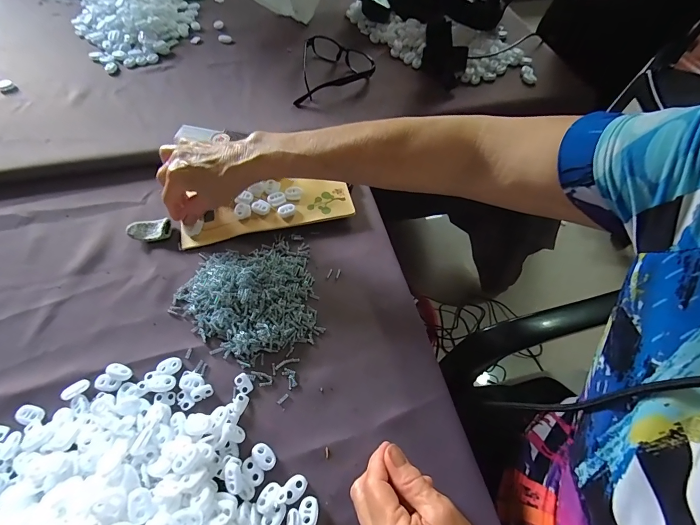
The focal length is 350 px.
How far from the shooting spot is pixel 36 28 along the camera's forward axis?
2.136 ft

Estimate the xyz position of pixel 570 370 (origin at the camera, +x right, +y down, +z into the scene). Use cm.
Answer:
(33.9, 16.6, 54.1)

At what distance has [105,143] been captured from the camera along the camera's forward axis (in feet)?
1.585

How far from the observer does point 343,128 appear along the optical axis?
1.102 feet

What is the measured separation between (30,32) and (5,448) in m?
0.744

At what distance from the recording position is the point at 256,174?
35.8 centimetres

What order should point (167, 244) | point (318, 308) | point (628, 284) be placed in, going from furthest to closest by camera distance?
point (167, 244) > point (318, 308) > point (628, 284)

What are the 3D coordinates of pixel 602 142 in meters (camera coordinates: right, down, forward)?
(0.159, -0.076, 0.222)

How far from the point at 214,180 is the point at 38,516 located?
0.982 feet

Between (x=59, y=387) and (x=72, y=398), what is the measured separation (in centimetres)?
2.2

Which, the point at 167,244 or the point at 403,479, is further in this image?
the point at 167,244

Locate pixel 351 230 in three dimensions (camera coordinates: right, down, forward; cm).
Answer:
(0.2, -3.9, 42.8)

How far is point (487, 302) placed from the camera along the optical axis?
96.8cm

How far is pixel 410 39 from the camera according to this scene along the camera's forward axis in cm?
61.0

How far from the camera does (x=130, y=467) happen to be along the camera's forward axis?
27.1 centimetres

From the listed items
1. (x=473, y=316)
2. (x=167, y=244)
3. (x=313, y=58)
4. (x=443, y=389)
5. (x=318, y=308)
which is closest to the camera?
(x=443, y=389)

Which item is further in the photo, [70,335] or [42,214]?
[42,214]

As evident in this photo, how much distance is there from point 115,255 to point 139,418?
0.638 ft

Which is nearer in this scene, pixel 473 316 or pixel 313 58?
pixel 313 58

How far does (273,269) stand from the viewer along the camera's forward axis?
0.377 metres

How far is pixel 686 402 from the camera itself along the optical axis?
197mm

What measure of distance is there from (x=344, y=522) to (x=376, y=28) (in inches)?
28.56

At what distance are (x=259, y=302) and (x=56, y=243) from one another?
0.266 metres
